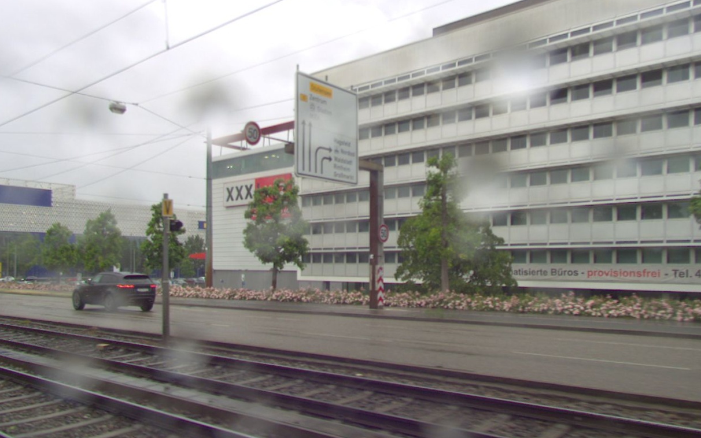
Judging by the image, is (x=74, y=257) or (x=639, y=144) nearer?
(x=639, y=144)

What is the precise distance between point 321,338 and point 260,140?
7.24m

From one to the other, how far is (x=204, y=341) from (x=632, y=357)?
8.69 m

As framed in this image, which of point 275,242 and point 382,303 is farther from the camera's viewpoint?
point 275,242

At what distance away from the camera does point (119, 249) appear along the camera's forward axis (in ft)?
163

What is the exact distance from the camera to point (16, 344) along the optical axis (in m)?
13.9

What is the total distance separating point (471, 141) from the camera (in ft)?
184

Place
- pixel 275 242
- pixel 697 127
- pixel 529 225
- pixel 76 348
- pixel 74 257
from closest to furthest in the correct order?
pixel 76 348 < pixel 275 242 < pixel 697 127 < pixel 529 225 < pixel 74 257

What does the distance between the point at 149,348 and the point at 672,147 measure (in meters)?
45.1

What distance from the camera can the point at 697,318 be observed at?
1819cm

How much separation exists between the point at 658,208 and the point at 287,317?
118ft

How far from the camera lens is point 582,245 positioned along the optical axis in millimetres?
49904

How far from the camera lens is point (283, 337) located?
1471 cm

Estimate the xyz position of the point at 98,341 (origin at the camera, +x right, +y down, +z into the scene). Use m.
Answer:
(-5.85, 2.76, 12.99)

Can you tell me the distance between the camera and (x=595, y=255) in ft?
161

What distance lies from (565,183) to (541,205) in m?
2.66

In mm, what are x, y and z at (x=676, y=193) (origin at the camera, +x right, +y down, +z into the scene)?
(24847, -1837, 45676)

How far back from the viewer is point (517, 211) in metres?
53.6

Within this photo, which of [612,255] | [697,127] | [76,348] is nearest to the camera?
[76,348]

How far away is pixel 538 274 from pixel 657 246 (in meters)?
10.1

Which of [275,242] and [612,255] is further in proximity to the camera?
[612,255]

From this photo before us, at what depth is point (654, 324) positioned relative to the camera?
18971mm

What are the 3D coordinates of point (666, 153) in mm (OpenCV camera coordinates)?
(23685, -4698, 45097)
